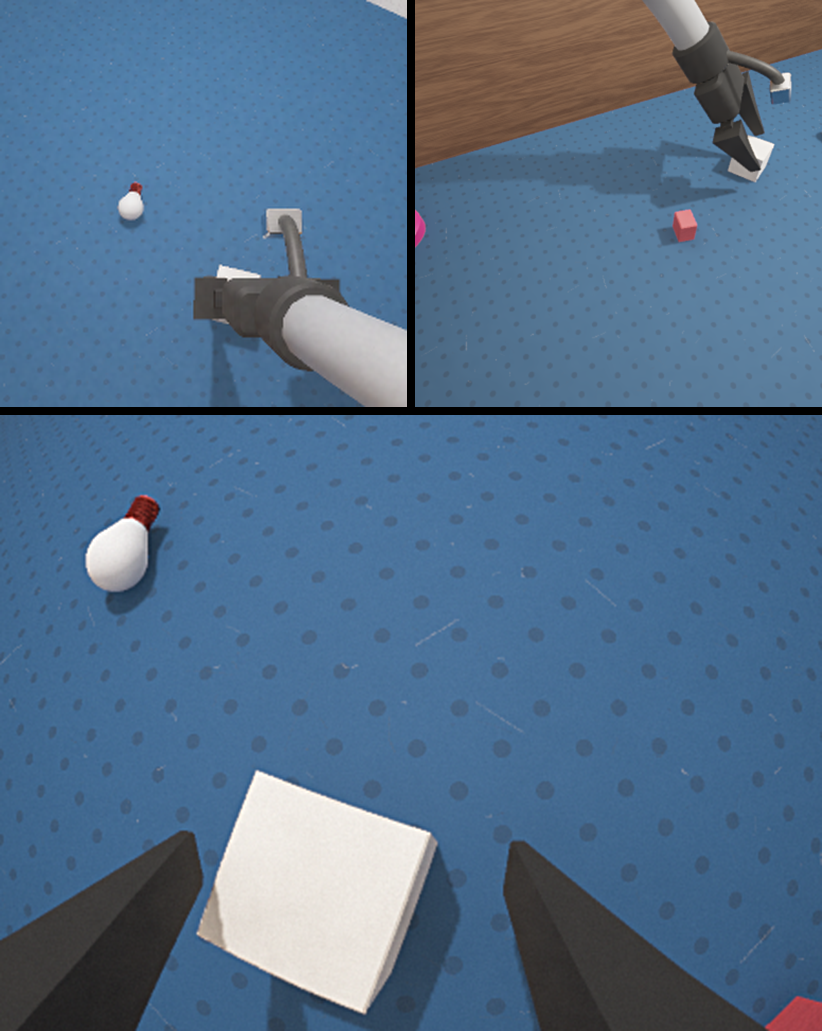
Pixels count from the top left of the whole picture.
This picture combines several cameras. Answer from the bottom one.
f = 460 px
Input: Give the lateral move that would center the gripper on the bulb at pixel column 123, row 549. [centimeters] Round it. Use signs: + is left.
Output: 12
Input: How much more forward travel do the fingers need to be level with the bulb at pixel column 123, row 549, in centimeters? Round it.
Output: 11
